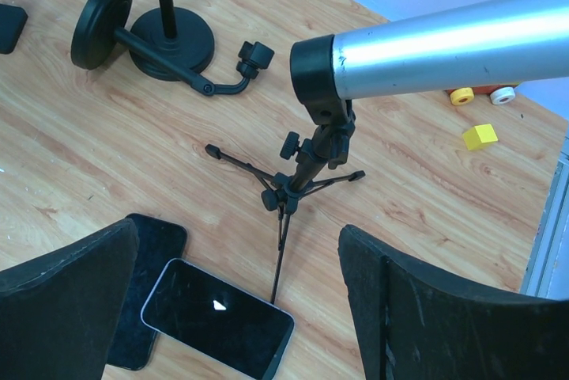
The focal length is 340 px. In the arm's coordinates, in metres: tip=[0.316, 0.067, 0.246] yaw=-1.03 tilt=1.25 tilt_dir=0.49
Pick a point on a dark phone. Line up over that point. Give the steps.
Dark phone: at (161, 235)
Going straight down, the gripper lands at: (215, 280)
Gap right in the picture ≈ -0.060 m
Gap up in the picture ≈ 0.046 m
Picture right, in the arm's axes = (cos(yaw), sin(yaw)) = (cos(-1.03), sin(-1.03)) = (0.515, -0.857)
Picture up, in the arm's axes = (-sin(yaw), cos(yaw)) = (0.857, 0.515)
Move = gap right * picture right + gap up * picture up = -0.060 * (0.515, -0.857) + 0.046 * (0.857, 0.515) = (0.009, 0.075) m
Goal = tip + move = (0.316, 0.067) + (0.009, 0.075) = (0.325, 0.142) m
Distance to move = sqrt(0.009^2 + 0.075^2) = 0.076 m
Lined up to begin with (within 0.02 m)? 0.076 >= 0.02, so no
